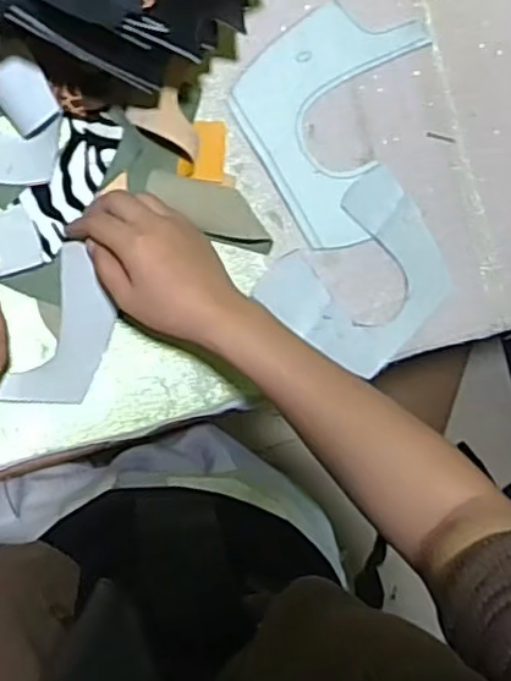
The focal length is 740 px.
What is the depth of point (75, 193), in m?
0.56
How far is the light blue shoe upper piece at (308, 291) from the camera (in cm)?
61.1
